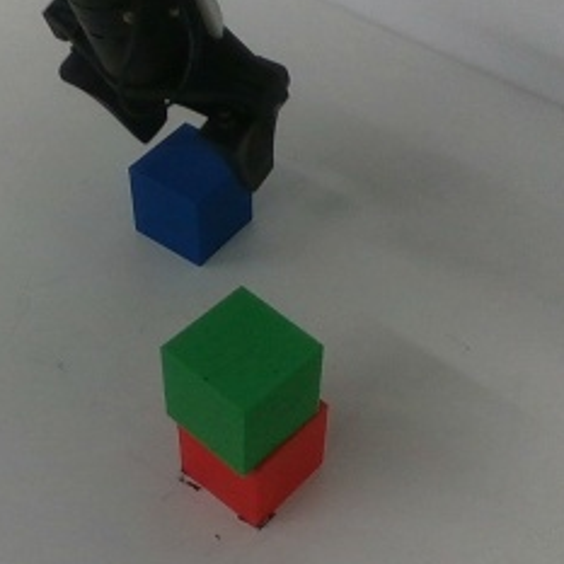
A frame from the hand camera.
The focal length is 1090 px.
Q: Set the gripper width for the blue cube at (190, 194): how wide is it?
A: 2.4 in.
